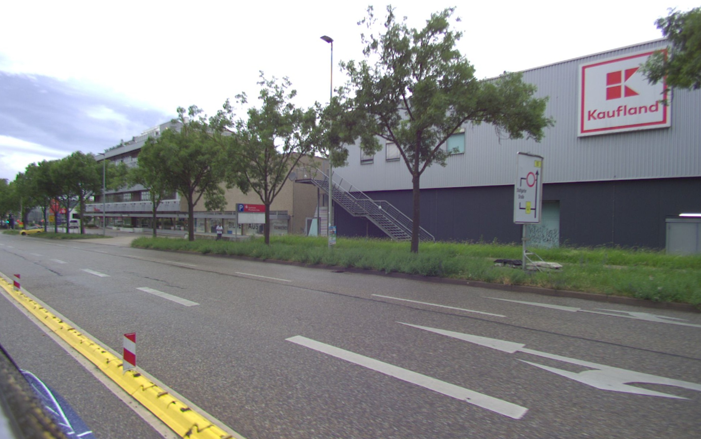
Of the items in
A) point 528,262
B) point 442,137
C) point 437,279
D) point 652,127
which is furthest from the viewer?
point 652,127

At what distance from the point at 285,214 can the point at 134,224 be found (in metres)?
49.8

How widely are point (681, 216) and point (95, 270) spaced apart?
25817 millimetres

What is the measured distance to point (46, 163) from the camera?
158 ft

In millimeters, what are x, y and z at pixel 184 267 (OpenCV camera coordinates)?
(-6037, 1683, 13233)

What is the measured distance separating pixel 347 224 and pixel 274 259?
16757 millimetres

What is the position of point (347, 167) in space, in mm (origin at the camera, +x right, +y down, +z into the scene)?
(-277, -4403, 32331)

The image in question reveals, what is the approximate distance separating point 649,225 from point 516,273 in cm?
1508

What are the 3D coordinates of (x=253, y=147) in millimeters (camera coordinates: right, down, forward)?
(-5148, -3731, 19353)

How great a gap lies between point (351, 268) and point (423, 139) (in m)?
5.73

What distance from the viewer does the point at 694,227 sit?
18.1 meters

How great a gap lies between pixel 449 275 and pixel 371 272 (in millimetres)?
2694

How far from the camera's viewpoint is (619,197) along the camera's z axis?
65.9ft

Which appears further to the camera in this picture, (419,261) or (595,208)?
(595,208)

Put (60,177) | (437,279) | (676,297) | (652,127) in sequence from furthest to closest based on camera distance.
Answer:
(60,177) > (652,127) > (437,279) > (676,297)

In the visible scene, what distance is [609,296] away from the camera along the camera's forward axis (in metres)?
8.00

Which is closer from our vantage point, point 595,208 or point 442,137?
point 442,137

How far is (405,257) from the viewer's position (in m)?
12.5

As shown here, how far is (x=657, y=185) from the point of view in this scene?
1909 cm

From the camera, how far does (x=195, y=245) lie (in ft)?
73.1

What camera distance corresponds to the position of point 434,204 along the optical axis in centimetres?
2724

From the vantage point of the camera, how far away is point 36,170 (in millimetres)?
51549
